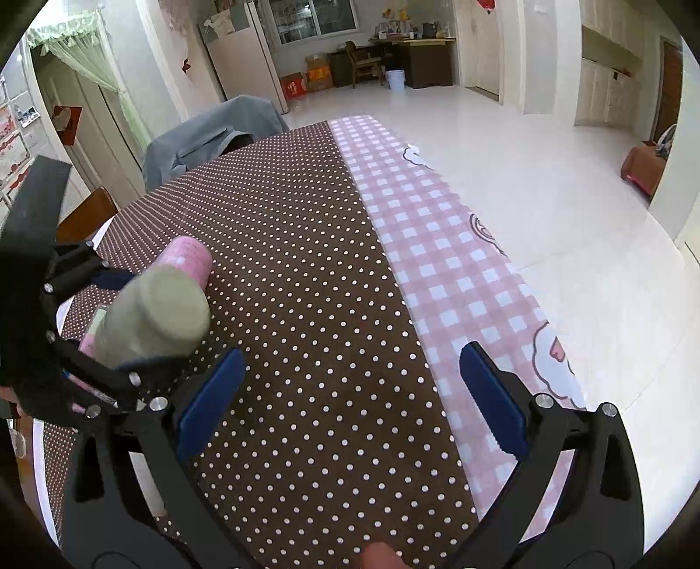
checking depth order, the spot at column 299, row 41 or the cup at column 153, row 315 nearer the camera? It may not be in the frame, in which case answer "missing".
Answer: the cup at column 153, row 315
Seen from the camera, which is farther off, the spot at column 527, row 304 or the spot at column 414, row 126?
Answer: the spot at column 414, row 126
